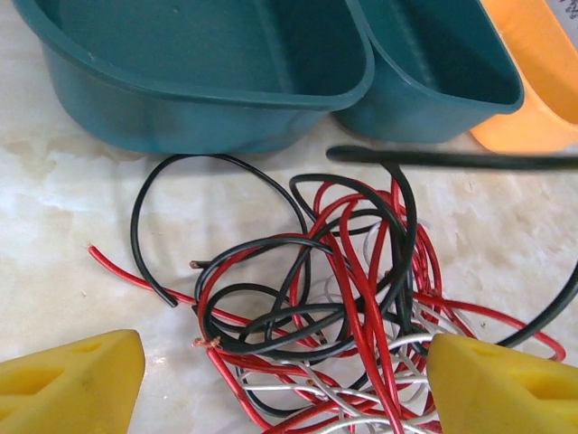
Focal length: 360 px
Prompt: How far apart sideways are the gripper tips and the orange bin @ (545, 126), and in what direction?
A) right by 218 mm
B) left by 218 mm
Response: A

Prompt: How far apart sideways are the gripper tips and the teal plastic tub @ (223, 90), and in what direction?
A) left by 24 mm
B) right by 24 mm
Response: A

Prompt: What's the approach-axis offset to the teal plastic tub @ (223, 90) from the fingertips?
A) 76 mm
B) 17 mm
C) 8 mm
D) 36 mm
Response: A

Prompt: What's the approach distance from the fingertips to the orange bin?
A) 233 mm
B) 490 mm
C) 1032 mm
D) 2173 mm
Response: A

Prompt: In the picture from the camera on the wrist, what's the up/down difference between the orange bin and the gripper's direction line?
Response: Up by 13 mm.

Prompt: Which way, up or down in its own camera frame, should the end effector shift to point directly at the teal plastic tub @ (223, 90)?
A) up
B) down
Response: A

